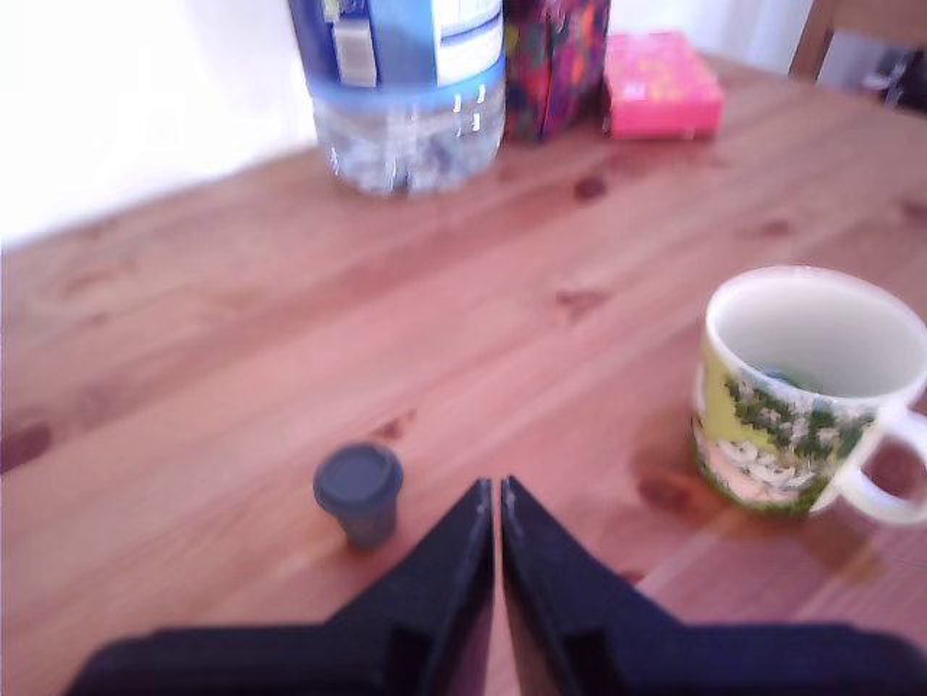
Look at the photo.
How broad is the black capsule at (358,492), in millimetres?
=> ~33 millimetres
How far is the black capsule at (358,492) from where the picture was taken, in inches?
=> ~10.1 inches
